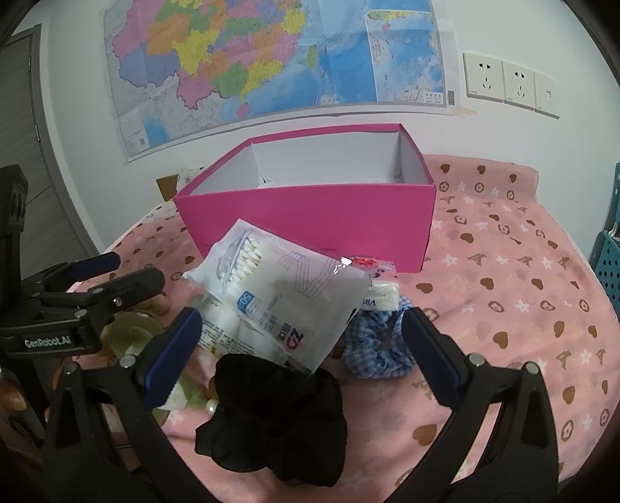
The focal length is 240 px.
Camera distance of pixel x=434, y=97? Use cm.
31.9
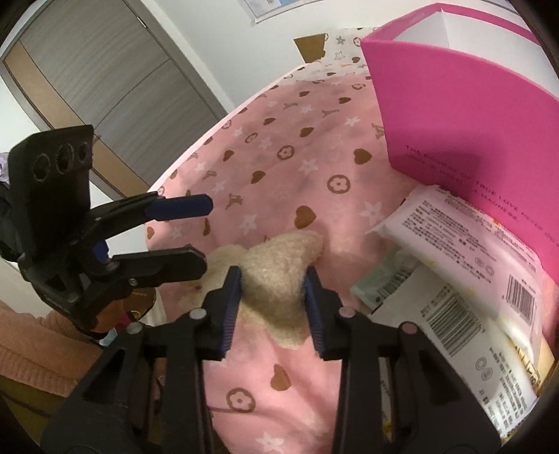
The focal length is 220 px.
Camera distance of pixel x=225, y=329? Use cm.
7.0
